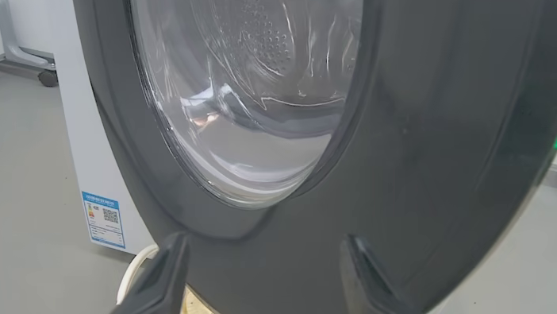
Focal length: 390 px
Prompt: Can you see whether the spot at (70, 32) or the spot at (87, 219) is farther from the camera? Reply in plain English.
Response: The spot at (87, 219) is the farther one.

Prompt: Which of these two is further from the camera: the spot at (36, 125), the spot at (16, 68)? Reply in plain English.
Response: The farther one is the spot at (16, 68).

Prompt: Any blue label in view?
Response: yes

